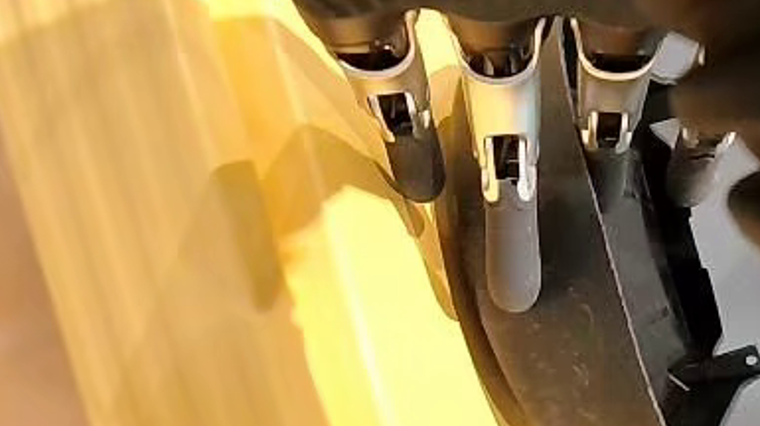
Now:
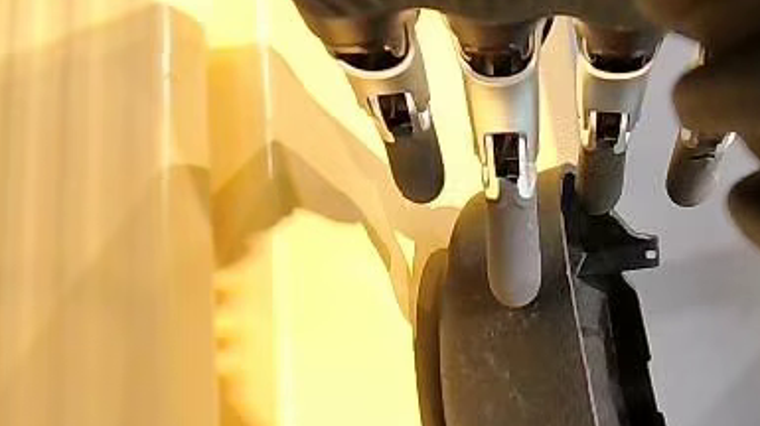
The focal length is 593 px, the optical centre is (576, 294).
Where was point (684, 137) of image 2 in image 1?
on the gripper
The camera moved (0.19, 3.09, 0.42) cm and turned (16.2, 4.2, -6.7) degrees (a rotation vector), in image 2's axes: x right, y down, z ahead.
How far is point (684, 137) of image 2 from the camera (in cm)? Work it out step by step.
In image 1: it moves with the camera, so can't triangulate
Depth ≈ 14.3 cm
